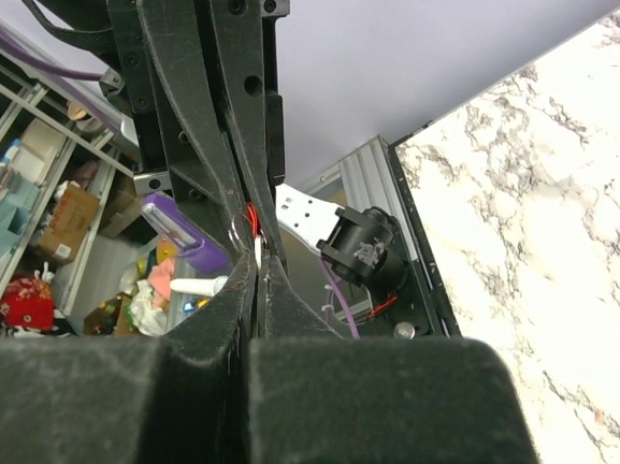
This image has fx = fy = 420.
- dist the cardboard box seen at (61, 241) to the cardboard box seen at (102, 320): 0.461 meters.
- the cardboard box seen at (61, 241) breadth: 0.184 meters.
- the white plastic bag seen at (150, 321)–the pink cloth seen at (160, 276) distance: 0.221 meters.
